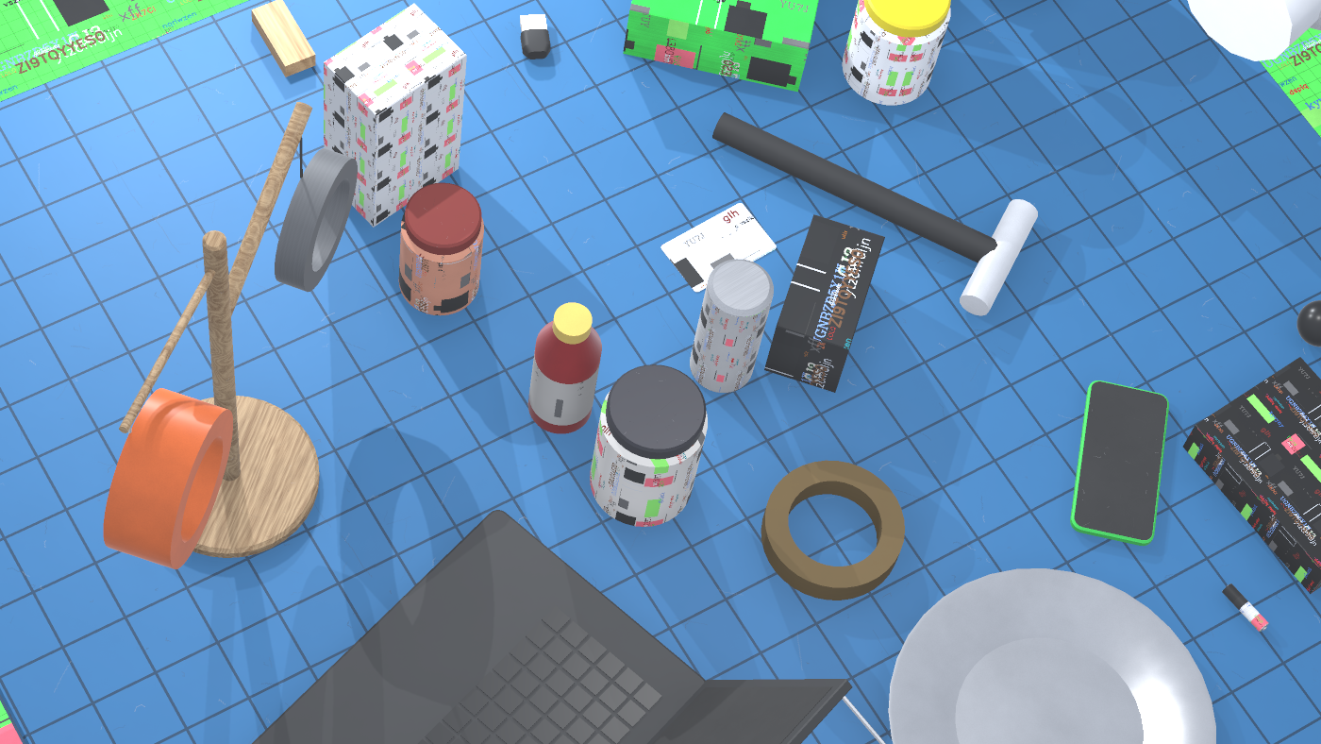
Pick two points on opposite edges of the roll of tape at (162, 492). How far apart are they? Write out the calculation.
True size ≈ 11.2 cm
Opposite edges: (141, 557), (194, 399)
Apparent size = √((194 - 141)² + (557 - 399)²) = 167 px
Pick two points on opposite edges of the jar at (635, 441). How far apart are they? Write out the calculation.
True size ≈ 8.2 cm
Opposite edges: (597, 432), (700, 458)
Apparent size = √((700 - 597)² + (458 - 432)²) = 106 px
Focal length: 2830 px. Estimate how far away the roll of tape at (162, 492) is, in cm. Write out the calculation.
Depth = focal length × true size / apparent size = 2830 × 11.2 / 167 = 189.8 cm
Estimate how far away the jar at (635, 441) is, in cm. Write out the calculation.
Depth = focal length × true size / apparent size = 2830 × 8.2 / 106 = 218.9 cm
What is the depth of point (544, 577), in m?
2.230
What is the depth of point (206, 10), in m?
3.343
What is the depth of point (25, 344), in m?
2.297
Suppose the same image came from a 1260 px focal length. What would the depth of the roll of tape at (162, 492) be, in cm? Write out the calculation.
Depth = focal length × true size / apparent size = 1260 × 11.2 / 167 = 84.5 cm
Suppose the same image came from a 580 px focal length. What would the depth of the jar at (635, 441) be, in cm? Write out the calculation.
Depth = focal length × true size / apparent size = 580 × 8.2 / 106 = 44.9 cm
